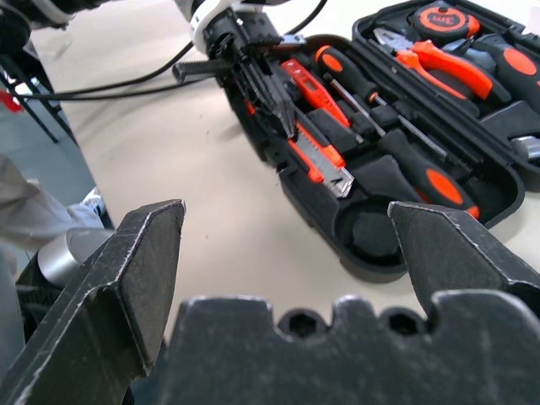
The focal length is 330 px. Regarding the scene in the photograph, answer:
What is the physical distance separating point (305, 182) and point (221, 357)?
0.681 feet

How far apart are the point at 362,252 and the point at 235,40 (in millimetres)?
189

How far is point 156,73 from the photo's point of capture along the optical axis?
14.30 inches

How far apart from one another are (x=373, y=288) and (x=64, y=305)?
191 millimetres

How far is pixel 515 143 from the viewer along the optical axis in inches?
9.61

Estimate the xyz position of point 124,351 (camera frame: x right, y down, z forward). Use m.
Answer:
(-0.028, 0.030, 0.065)

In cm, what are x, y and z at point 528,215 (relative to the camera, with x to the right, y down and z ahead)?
(17.6, 1.0, 21.8)

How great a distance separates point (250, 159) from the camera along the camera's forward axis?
0.290 m

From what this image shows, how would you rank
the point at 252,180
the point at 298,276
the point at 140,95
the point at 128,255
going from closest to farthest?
the point at 128,255, the point at 298,276, the point at 252,180, the point at 140,95

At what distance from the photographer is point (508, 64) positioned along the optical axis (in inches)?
11.20

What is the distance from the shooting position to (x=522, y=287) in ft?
0.190

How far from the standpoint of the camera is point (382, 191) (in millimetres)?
232

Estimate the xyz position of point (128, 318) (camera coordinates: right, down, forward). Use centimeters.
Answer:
(-2.7, 2.3, 6.2)

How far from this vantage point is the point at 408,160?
0.799 feet

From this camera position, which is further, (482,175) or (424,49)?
(424,49)

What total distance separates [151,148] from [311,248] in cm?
17.8

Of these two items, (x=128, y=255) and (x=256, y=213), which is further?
(x=256, y=213)

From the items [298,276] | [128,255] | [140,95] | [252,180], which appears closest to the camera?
[128,255]

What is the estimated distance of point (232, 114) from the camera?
0.323 m

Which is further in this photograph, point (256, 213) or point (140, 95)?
point (140, 95)

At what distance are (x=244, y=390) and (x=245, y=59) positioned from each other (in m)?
0.267

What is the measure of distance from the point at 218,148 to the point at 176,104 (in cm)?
8.2

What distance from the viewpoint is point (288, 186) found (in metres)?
0.242
